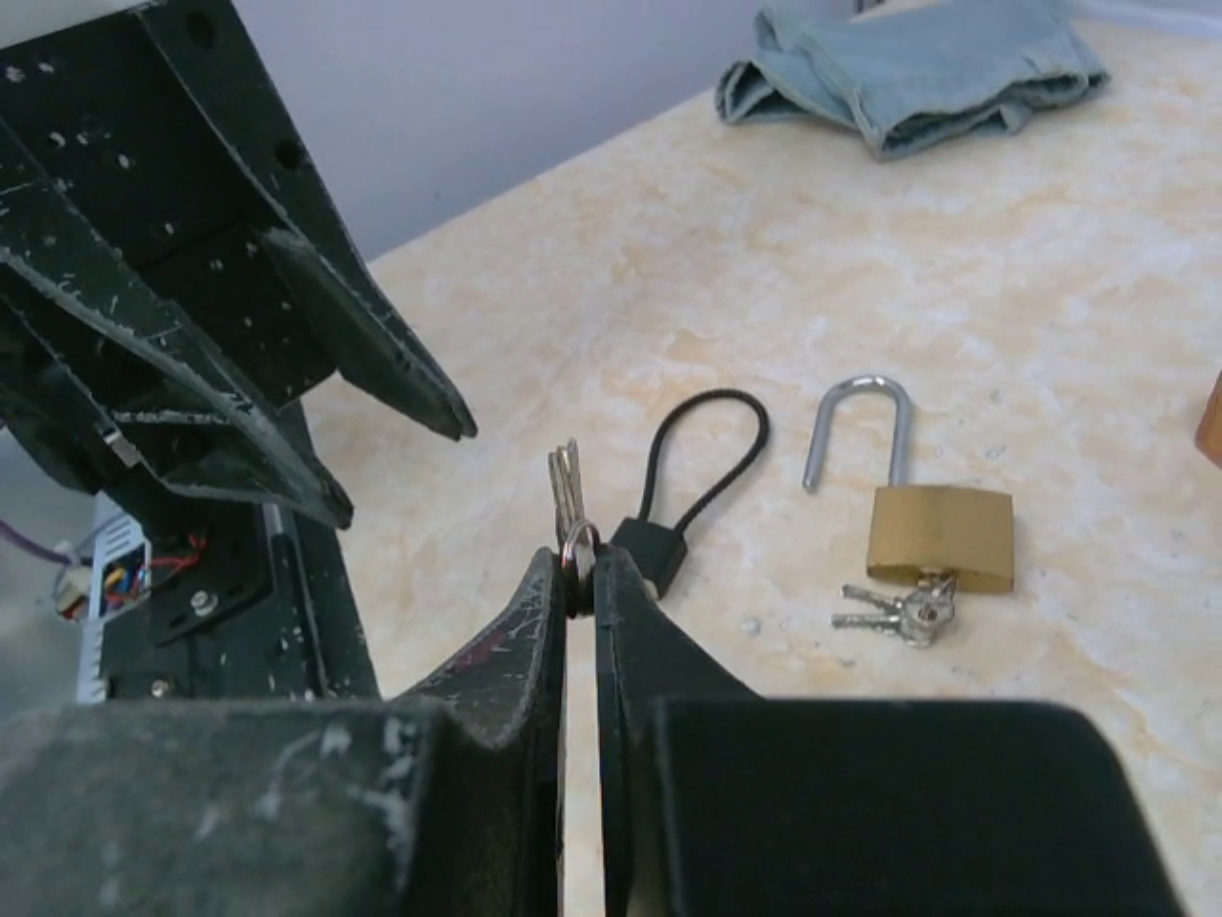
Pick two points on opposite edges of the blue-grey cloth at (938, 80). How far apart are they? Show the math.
True span ≈ 28.2 cm
Edges: (720, 80), (1106, 80)
Span in the image = 1106 - 720 = 386 px
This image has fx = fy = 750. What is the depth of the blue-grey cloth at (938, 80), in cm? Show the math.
Distance from the camera = focal length · true span / span in the image = 750 · 28.2 / 386 = 54.8 cm
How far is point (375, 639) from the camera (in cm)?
38.2
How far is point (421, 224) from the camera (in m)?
0.743
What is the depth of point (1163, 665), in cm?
27.1
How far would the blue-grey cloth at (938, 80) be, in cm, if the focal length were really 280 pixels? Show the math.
Distance from the camera = focal length · true span / span in the image = 280 · 28.2 / 386 = 20.5 cm
